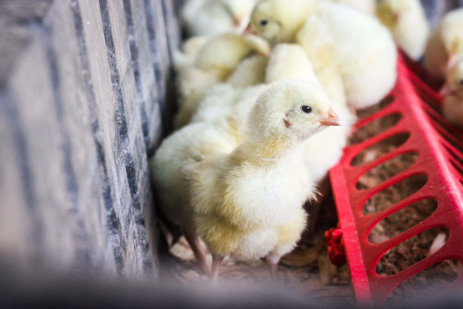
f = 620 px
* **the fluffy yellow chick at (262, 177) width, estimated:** 0.05 m
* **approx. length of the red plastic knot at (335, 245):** 0.02 m
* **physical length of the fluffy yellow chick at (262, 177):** 0.10 m
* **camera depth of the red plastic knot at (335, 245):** 0.34 m
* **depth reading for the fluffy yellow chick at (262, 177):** 0.30 m
